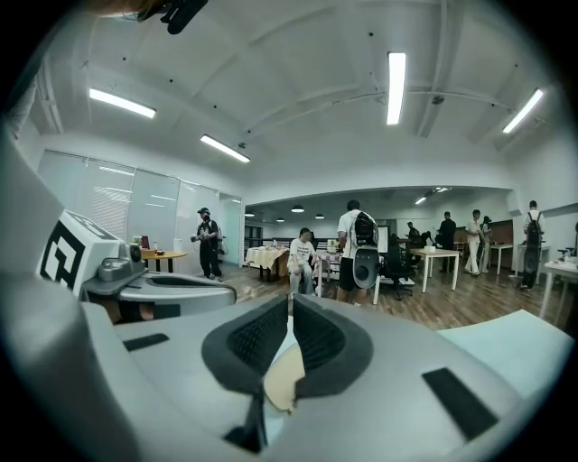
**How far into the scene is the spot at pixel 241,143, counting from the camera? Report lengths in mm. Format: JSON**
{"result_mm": 2254}

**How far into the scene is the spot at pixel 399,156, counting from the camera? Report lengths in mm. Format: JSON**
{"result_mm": 2322}

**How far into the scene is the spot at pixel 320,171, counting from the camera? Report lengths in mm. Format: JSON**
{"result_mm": 3240}

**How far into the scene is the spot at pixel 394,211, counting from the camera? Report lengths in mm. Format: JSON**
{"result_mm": 4755}

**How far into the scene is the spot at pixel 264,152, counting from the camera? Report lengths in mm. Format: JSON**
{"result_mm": 3781}

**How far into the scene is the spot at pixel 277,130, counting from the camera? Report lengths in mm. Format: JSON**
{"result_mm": 2944}

